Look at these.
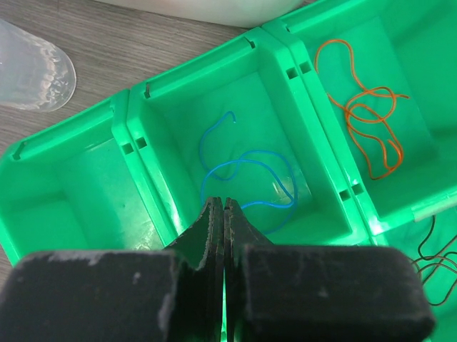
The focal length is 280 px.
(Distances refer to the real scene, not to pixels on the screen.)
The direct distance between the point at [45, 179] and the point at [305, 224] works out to 0.235 m.
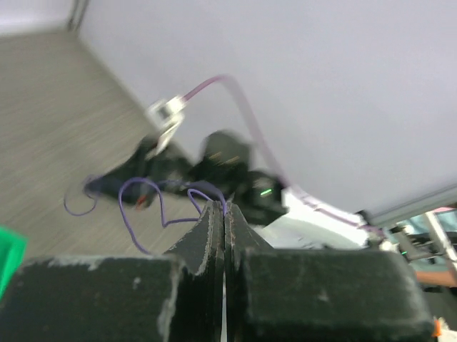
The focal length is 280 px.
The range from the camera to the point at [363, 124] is 0.648 m.
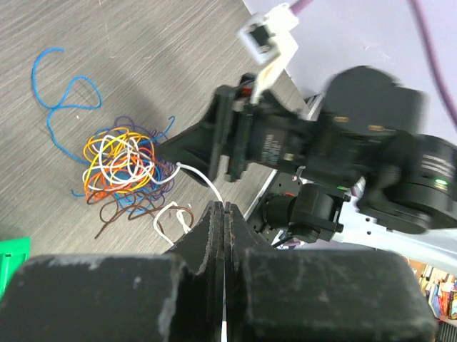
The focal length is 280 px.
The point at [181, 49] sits 0.432 m from the camera.
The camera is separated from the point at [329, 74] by 0.587 m.
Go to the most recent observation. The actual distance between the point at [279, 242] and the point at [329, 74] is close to 0.364 m.
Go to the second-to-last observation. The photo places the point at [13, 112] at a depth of 0.607 m.
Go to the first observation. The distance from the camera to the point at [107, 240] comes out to 0.274 m.
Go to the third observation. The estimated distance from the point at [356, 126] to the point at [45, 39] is 0.351 m.
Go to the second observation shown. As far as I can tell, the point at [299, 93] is 0.675 m from the camera.
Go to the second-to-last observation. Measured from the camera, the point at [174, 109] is 0.376 m away.
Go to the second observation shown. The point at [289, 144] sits 0.755 m from the camera.
